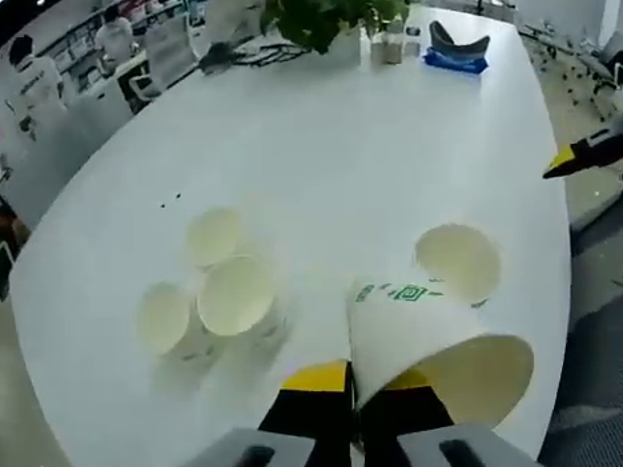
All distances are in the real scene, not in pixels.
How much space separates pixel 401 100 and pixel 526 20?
4.657 meters

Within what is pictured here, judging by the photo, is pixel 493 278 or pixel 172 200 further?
pixel 172 200

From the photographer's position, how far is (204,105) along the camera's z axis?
0.665 metres

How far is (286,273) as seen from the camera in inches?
12.64

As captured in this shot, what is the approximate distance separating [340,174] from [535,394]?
1.243 feet

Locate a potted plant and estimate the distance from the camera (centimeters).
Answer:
(325, 11), 49.6 centimeters

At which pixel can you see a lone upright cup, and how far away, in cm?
(457,260), 19.0 cm

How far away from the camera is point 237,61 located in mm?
860

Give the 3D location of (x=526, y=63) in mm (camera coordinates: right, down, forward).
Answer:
(706, -588, 610)

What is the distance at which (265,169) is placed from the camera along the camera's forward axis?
1.441 ft

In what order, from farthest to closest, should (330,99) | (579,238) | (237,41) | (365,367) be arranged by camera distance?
(237,41) > (330,99) > (579,238) > (365,367)

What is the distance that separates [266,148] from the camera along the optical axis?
474 mm

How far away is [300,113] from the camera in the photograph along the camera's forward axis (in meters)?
0.530

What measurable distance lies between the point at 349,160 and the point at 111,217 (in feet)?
1.567

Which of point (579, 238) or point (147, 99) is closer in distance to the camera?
point (579, 238)

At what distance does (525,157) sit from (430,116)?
192mm

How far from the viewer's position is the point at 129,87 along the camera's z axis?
6.460 feet

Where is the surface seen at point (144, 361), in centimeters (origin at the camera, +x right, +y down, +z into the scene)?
(-21.6, 15.9, 28.3)

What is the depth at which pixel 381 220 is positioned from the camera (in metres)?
0.340
